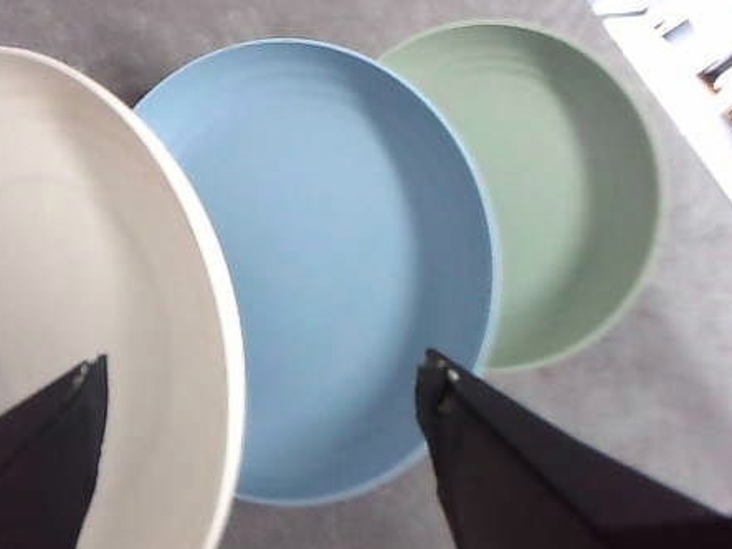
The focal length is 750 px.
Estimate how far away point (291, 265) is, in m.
0.35
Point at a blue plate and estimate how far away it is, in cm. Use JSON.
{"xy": [339, 190], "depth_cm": 33.8}
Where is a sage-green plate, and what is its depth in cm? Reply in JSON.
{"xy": [559, 143], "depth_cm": 42.1}
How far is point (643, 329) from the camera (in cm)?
62.8
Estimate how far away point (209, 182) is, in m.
0.36
